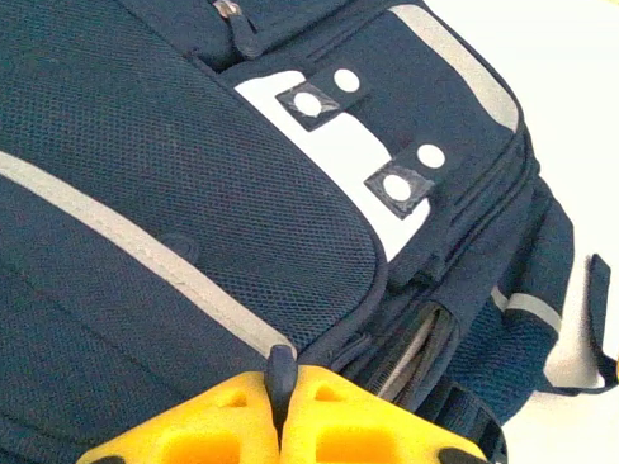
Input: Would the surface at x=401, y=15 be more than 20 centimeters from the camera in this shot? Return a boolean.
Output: True
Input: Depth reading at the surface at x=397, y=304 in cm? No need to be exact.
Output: Looks like 23 centimeters.
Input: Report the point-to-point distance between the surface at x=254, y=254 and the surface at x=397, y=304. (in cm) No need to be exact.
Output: Just about 8 centimeters.
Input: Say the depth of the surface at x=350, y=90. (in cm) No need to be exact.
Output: Its depth is about 26 centimeters.
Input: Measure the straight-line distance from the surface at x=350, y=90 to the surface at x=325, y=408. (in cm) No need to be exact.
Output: Best guess: 21 centimeters.
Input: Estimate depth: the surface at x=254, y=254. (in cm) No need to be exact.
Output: I'd say 18 centimeters.
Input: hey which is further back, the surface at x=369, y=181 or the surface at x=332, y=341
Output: The surface at x=369, y=181.
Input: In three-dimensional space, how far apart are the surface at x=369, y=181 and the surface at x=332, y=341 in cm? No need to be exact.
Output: The distance is about 9 centimeters.
